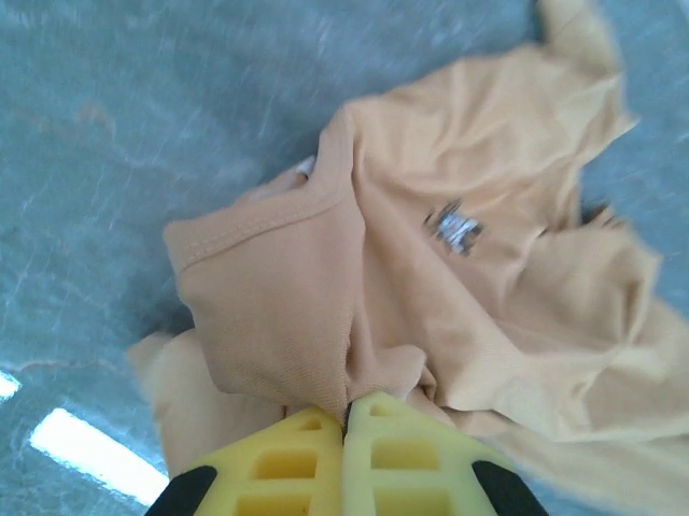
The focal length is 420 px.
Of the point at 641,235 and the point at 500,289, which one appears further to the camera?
the point at 641,235

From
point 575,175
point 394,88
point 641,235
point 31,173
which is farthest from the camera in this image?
point 641,235

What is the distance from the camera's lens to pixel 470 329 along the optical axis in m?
0.243

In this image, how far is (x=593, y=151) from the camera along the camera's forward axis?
1.102 ft

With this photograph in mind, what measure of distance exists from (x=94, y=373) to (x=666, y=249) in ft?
1.546

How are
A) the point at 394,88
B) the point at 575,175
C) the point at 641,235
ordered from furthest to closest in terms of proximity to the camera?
the point at 641,235 > the point at 575,175 > the point at 394,88

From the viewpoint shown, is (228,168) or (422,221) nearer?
(228,168)

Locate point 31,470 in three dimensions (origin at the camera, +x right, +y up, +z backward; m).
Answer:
(-0.160, -0.110, -0.219)

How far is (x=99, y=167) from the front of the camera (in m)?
0.222

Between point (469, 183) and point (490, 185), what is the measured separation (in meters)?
0.020

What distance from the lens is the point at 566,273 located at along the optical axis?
0.315 metres

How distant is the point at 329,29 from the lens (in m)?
0.262

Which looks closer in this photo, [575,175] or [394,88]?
[394,88]

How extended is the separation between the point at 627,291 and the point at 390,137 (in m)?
0.222

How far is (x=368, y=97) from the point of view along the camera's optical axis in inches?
10.77

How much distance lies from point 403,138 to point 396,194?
36 millimetres

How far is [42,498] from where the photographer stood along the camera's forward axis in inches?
8.71

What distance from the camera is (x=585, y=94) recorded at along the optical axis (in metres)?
0.321

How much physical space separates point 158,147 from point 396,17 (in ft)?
0.575

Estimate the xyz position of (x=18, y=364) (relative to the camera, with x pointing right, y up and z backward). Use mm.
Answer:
(-164, -54, -214)

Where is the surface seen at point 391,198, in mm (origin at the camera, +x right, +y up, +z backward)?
(34, 39, -273)

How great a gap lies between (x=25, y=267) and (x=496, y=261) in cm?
28.4

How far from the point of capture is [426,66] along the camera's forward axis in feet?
0.945
